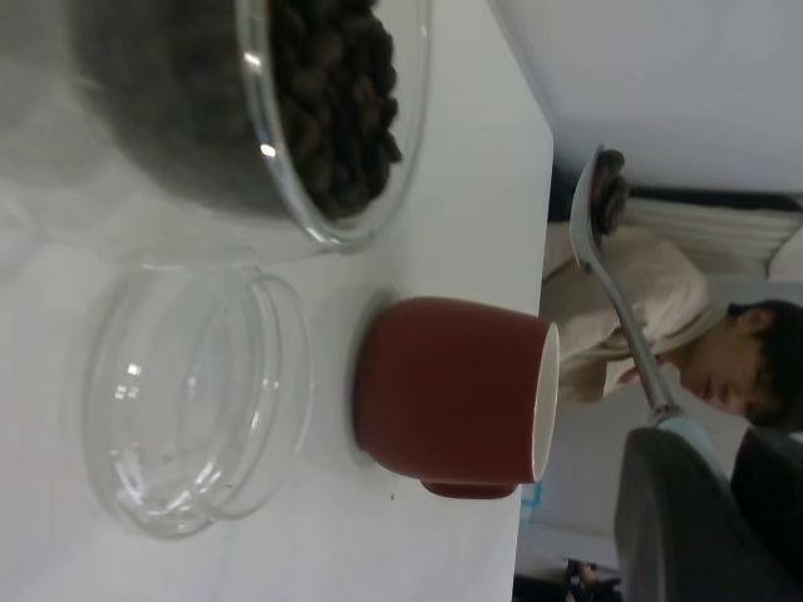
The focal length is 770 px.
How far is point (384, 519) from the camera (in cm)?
43.4
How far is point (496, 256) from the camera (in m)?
0.668
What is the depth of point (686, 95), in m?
0.763
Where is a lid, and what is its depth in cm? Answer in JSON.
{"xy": [196, 388], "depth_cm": 24.4}
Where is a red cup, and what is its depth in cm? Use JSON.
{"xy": [456, 385], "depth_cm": 34.3}
